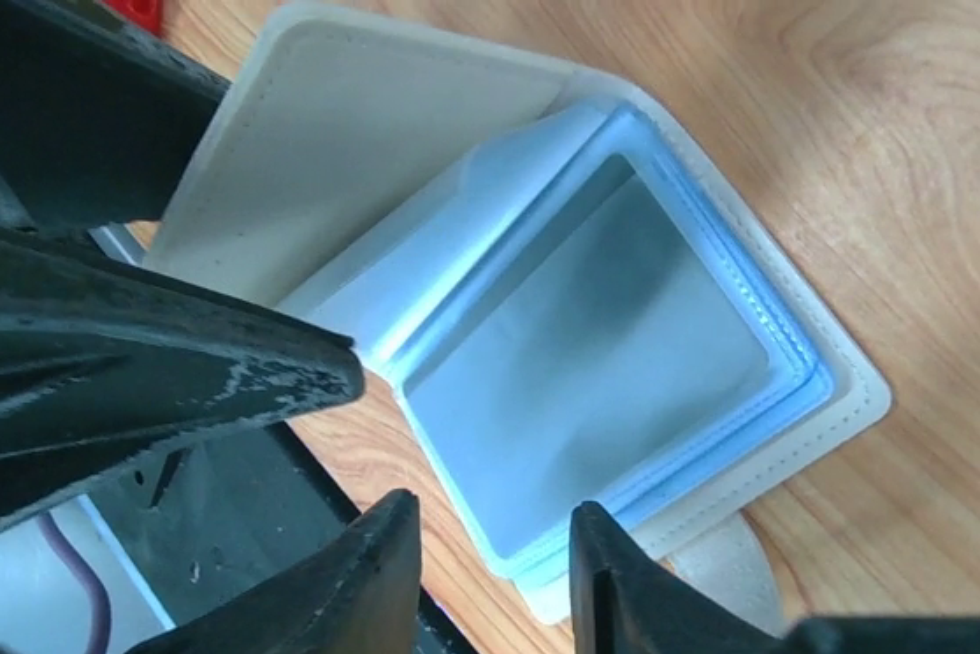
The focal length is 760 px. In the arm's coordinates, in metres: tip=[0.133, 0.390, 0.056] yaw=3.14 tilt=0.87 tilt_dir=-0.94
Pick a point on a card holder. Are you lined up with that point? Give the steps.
Card holder: at (445, 194)
Spot straight below the gripper: (576, 471)
Error right in the picture ~ -0.013 m
Error up in the picture ~ 0.061 m
Picture right, in the arm's axes = (cos(yaw), sin(yaw)) = (cos(3.14), sin(3.14)) = (-1.000, 0.002)
Picture up, in the arm's axes = (-sin(yaw), cos(yaw)) = (-0.002, -1.000)
Move = error right * picture right + error up * picture up = -0.013 * (-1.000, 0.002) + 0.061 * (-0.002, -1.000) = (0.013, -0.061) m
New position = tip + move = (0.133, 0.390) + (0.013, -0.061) = (0.146, 0.329) m
Length of the move = sqrt(0.013**2 + (-0.061)**2) = 0.062 m
Lined up (within 0.02 m)? 0.062 >= 0.02, so no
